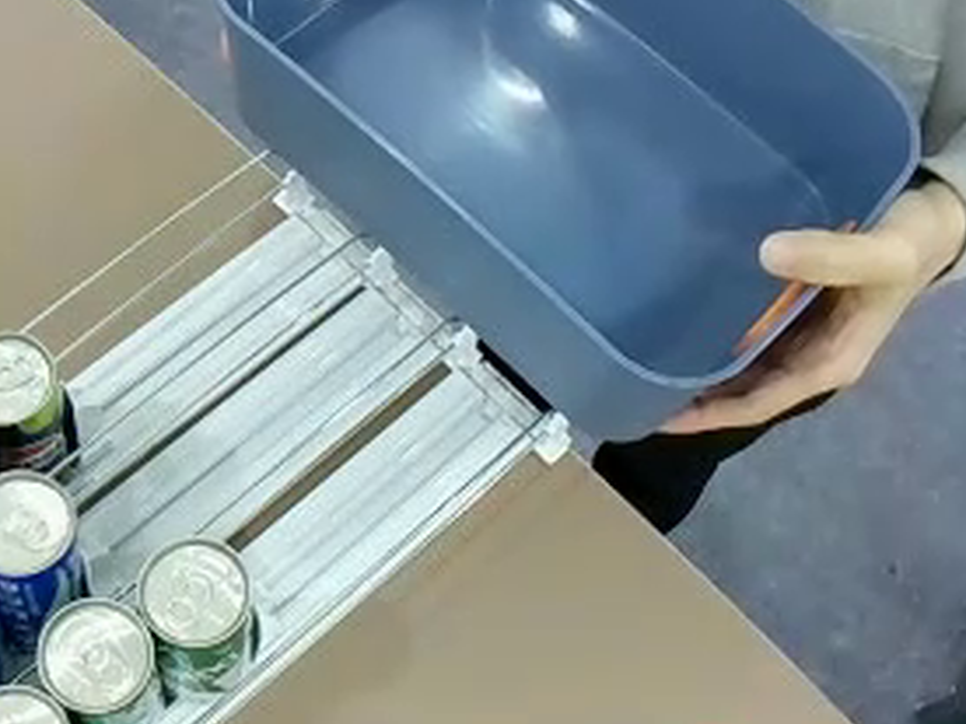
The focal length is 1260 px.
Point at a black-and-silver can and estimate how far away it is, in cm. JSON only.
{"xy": [201, 606], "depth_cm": 55.6}
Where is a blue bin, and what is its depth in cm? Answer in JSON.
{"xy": [526, 71], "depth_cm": 61.6}
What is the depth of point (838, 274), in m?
0.456
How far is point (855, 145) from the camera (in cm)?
54.2
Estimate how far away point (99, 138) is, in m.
0.828
